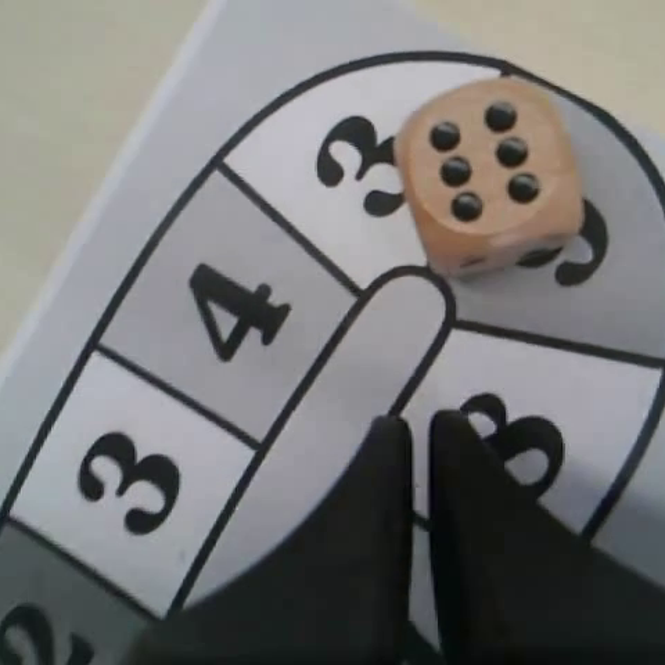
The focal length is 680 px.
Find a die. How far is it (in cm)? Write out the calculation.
Pixel: (486, 166)
Endpoints: (407, 202), (569, 146)
Apparent size = √((569 − 407)² + (202 − 146)²) = 171 px
True size ≈ 2.9 cm
Distance = focal length × true size / apparent size = 680 × 2.9 / 171 = 11.5 cm
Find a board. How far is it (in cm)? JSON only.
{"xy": [269, 312], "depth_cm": 15.3}
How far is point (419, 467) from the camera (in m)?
0.145
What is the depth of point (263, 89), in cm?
15.7
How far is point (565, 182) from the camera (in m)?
0.117
